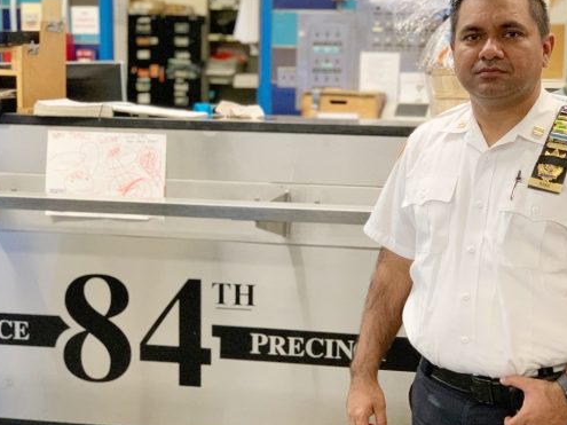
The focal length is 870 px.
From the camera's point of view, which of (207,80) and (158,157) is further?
(207,80)

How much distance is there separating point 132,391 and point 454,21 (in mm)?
1770

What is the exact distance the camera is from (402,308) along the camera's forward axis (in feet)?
5.92

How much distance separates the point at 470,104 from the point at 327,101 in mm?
4176

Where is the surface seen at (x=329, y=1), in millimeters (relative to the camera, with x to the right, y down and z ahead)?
(326, -1497, 6144)

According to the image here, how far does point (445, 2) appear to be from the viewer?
2914 mm

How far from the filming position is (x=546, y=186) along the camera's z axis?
150 cm

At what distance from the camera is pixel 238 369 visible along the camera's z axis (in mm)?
2774

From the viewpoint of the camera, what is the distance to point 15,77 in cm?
298

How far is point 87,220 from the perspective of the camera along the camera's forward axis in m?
2.80

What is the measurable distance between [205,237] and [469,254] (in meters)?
1.31

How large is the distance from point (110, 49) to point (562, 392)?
557 cm

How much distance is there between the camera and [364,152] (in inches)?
104

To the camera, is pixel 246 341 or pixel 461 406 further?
pixel 246 341

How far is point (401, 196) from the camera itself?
1.75 meters

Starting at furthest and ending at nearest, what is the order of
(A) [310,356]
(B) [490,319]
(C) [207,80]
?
(C) [207,80] > (A) [310,356] > (B) [490,319]

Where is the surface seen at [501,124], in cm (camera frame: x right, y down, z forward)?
(40, -16, 158)

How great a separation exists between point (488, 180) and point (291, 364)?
4.34ft

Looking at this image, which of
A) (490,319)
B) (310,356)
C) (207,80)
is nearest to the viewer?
(490,319)

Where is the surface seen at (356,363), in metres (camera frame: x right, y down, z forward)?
(0.15, 0.31, 1.75)

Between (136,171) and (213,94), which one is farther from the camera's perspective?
(213,94)

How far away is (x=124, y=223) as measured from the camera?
9.13ft

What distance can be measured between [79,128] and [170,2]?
7.64 metres
